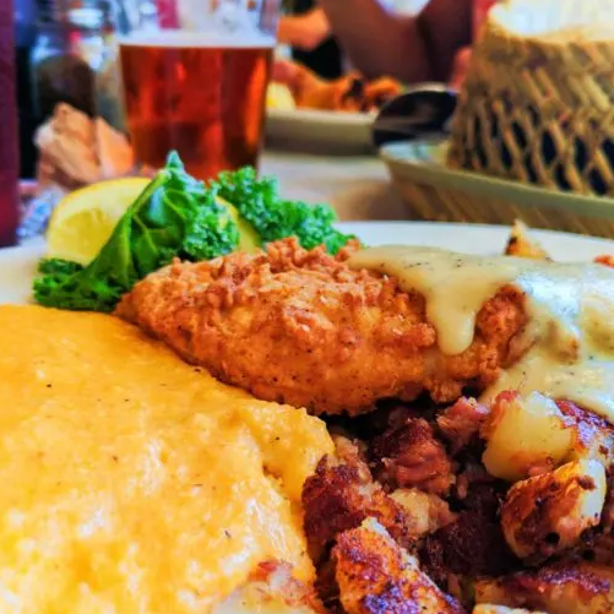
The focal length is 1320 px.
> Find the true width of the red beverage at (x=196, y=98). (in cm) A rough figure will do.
Close to 7 centimeters.
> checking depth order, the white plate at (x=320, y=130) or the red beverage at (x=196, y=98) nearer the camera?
Going with the red beverage.
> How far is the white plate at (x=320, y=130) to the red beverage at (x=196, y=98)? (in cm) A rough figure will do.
approx 26 centimeters
